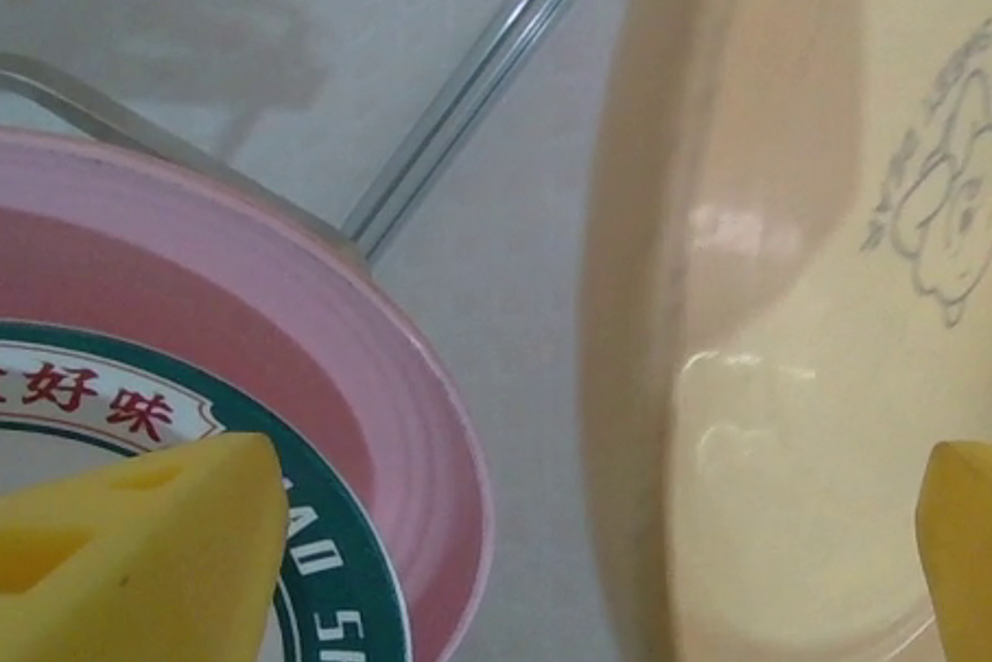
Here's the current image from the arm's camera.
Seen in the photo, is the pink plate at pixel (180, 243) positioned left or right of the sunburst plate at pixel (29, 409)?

right

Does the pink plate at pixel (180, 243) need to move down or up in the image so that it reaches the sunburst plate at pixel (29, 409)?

down

